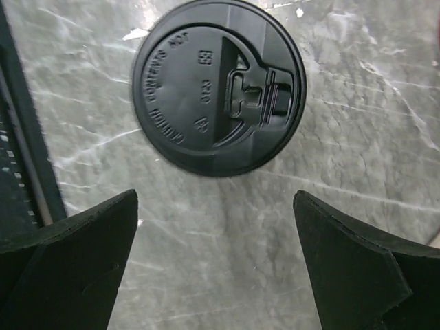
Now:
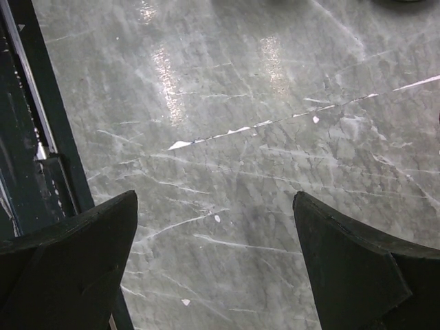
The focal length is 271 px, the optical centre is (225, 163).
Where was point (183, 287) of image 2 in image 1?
hidden
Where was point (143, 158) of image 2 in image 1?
[93, 48]
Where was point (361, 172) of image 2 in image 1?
[345, 81]
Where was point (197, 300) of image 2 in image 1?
[151, 220]
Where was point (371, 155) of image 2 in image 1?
[358, 62]
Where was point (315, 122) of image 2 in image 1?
[299, 15]
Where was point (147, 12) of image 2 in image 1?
out of view
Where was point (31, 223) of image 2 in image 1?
out of view
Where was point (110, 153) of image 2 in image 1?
[53, 39]
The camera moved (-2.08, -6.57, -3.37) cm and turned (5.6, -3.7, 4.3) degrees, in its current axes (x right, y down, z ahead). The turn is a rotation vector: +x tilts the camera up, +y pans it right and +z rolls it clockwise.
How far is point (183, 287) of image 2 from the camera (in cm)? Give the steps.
In image 1: hidden, so can't triangulate
Depth by eye ≈ 30.5 cm
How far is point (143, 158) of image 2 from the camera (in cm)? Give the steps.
In image 1: (93, 48)
Lens distortion: small
Corrected for the turn = (93, 48) rotated by (-5.6, 3.7, -4.3) degrees = (111, 90)
Parallax in y = 90 - 158 = -68 px
Pixels from centre = 90 - 163 = -73 px
Depth = (focal length * move down - pixels from centre * move ahead) / parallax = (271 * (-6.57) - (-73) * (-3.37)) / (-68) = (-1780.47 - 246.01) / (-68) = -2026.48 / (-68) = 29.8 cm
